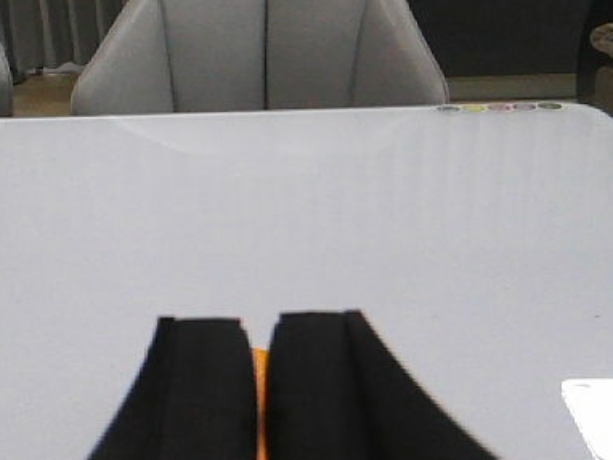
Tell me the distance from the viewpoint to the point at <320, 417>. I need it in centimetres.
10 cm.
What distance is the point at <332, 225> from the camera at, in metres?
0.63 m.
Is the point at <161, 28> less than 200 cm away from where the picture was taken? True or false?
True.
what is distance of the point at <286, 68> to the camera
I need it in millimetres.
1052 mm.
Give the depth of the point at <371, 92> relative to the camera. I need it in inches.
39 in.
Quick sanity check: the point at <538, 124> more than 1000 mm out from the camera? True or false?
False.
